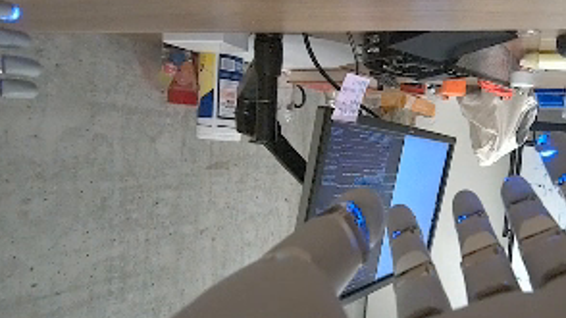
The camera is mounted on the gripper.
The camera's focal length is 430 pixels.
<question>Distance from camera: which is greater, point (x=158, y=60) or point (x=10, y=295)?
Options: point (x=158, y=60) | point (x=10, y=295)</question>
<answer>point (x=158, y=60)</answer>
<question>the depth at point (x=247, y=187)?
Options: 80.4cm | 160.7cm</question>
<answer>160.7cm</answer>
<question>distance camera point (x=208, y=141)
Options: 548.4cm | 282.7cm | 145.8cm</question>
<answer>145.8cm</answer>
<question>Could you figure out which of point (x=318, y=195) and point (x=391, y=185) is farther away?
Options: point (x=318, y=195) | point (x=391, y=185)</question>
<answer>point (x=391, y=185)</answer>
